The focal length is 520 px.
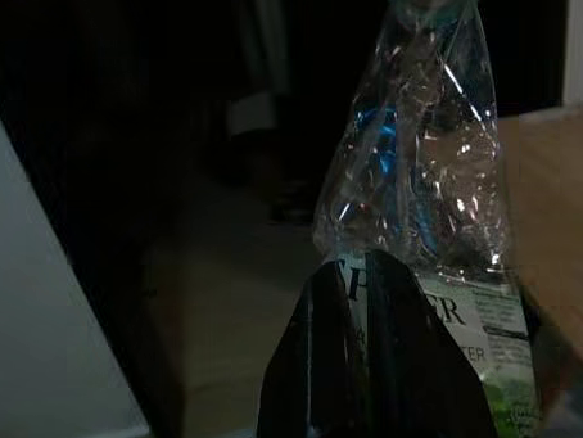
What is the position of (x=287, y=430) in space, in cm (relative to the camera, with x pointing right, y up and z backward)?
(-0.1, -2.7, -6.7)

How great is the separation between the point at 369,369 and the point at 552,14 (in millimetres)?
869

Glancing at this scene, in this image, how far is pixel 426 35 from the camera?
4.91 inches

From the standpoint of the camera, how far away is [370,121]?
0.409 feet

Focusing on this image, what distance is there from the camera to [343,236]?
4.72 inches

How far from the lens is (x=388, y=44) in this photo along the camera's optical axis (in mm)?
127

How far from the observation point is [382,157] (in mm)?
121

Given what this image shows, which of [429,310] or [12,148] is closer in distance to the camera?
[429,310]

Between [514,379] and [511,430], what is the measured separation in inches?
0.44

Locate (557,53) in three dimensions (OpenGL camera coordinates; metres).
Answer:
(0.421, 0.262, -0.798)

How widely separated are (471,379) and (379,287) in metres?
0.023

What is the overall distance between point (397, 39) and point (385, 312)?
74 mm

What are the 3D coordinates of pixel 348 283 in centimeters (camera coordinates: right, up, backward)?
(1.2, -1.3, -10.8)

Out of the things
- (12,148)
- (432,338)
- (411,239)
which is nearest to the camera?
(432,338)

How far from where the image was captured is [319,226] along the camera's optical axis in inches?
4.92

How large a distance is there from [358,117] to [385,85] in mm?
10

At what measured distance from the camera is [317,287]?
0.091 metres

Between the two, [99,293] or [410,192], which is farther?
[99,293]

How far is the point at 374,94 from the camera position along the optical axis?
126mm

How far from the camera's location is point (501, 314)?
11.3 centimetres

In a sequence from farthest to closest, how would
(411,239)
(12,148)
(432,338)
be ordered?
1. (12,148)
2. (411,239)
3. (432,338)

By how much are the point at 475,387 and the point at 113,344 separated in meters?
0.979
